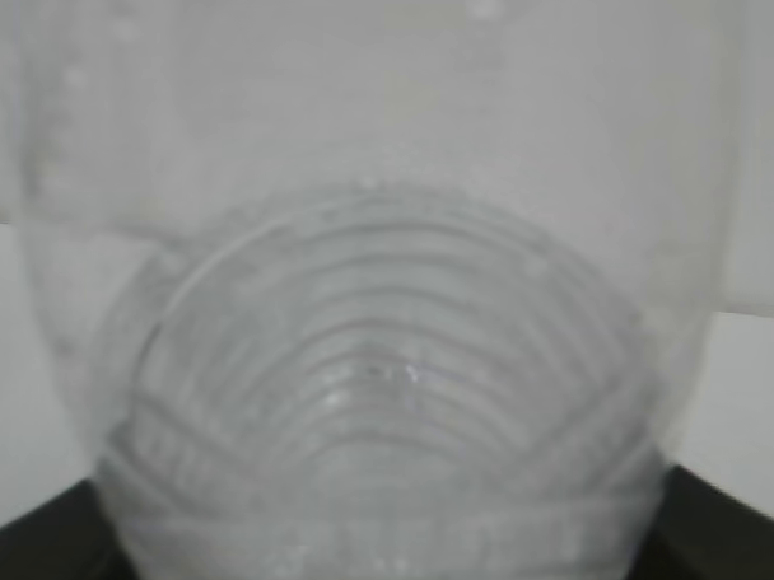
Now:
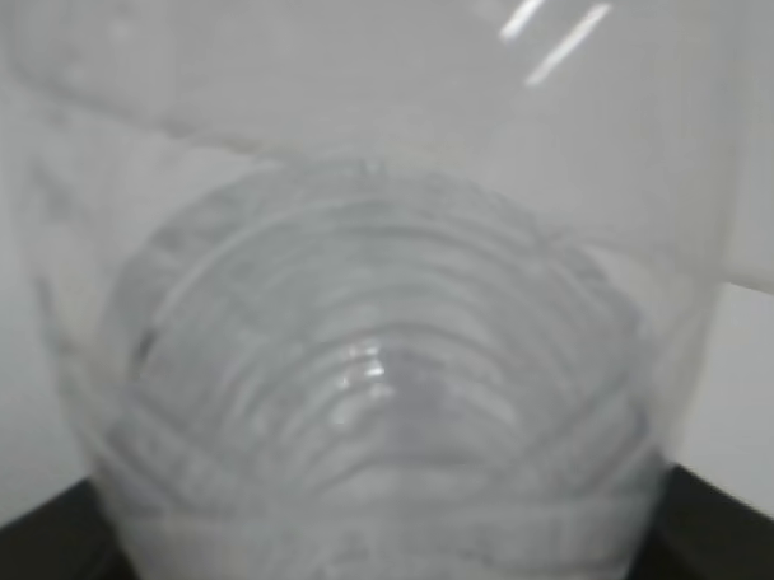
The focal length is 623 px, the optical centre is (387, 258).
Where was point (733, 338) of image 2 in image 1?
[747, 368]
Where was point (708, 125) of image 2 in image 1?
[669, 139]
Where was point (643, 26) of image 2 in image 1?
[581, 44]
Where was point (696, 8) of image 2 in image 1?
[633, 18]
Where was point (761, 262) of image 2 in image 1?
[753, 280]
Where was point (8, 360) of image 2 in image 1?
out of view
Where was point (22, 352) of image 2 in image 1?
out of view
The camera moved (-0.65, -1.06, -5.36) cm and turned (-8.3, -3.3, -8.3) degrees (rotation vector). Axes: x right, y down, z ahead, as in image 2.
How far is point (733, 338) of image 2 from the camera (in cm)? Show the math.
Same point in image 1: (747, 368)
Lens distortion: small
Without the rotation = (747, 368) rotated by (8.3, 3.3, 8.3) degrees = (774, 333)
Shift in x = 774 - 733 = 41 px
Pixels from centre = 774 - 387 = 387 px
Depth = (focal length · move right - pixels from centre · move ahead) / shift = (623 · (-0.65) - 387 · (-5.36)) / 41 = (-404.95 - (-2074.32)) / 41 = 1669.37 / 41 = 40.7 cm
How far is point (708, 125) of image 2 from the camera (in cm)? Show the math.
Same point in image 1: (669, 139)
Lens distortion: small
Without the rotation = (669, 139) rotated by (8.3, 3.3, 8.3) degrees = (746, 86)
Shift in y = 86 - 125 = -39 px
Pixels from centre = 86 - 258 = -172 px
Depth = (focal length · move down - pixels from centre · move ahead) / shift = (623 · (-1.06) - (-172) · (-5.36)) / (-39) = (-660.38 - 921.92) / (-39) = -1582.3 / (-39) = 40.6 cm
